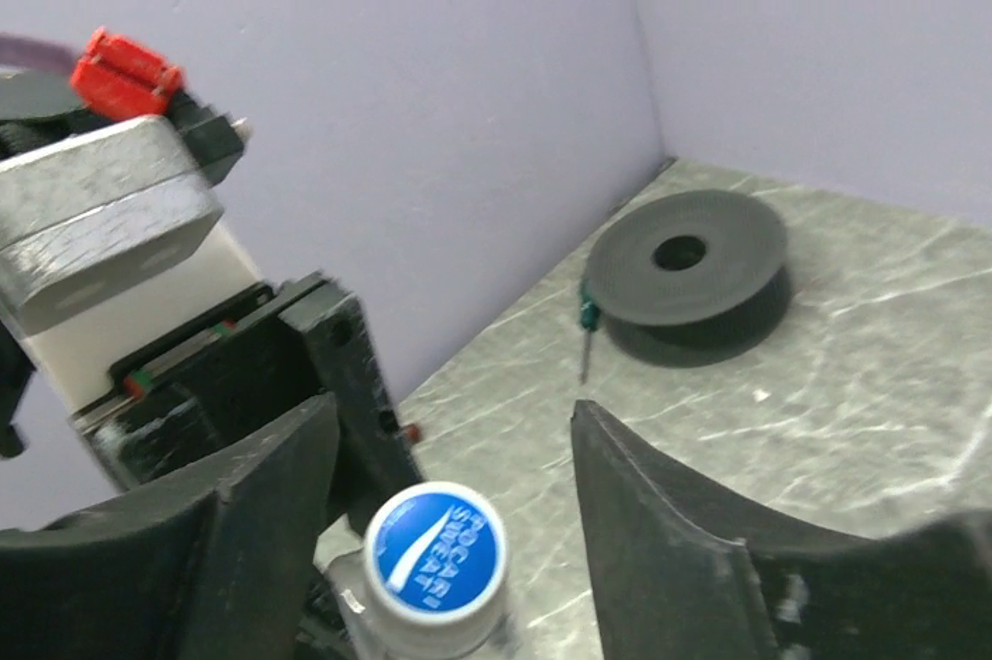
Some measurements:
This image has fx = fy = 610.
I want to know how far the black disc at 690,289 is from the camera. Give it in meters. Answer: Roughly 0.579 meters.
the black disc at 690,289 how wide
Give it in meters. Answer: About 0.182 meters across.
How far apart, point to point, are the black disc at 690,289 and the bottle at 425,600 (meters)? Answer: That's roughly 0.519 meters.
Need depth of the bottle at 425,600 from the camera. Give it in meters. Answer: Around 0.116 meters.
